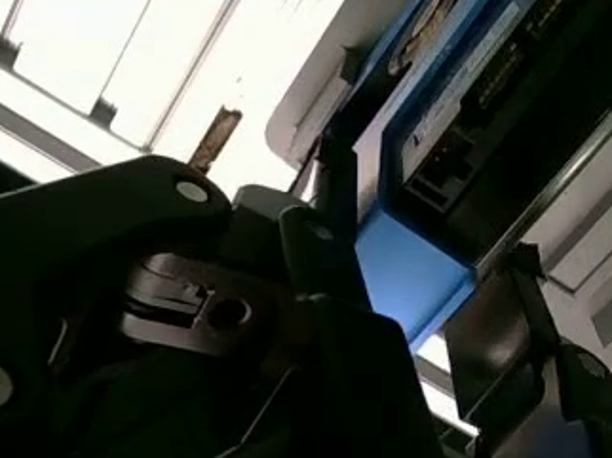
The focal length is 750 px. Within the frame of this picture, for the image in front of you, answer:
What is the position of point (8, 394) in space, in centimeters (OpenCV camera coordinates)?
(-2.6, 1.5, 6.7)

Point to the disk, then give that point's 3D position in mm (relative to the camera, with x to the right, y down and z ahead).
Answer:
[506,75], at (31, -24, 115)

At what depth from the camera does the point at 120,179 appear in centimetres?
10.5

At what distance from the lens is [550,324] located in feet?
0.420

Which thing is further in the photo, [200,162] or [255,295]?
[200,162]

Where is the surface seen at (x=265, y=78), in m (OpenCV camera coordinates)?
(-0.014, -0.054, 0.277)

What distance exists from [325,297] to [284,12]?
0.190m

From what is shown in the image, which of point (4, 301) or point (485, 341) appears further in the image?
point (485, 341)

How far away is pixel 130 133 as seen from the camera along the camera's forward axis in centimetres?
29.2

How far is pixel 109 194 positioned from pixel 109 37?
0.192 m

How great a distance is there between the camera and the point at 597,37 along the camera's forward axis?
109 millimetres

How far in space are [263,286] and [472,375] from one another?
4.8 cm

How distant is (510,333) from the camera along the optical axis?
0.127 metres

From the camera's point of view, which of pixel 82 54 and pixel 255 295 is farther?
pixel 82 54

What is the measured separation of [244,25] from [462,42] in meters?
0.148

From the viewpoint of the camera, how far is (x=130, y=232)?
0.096m

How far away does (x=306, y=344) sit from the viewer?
9.1 cm

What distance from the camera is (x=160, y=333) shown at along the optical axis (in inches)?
4.03
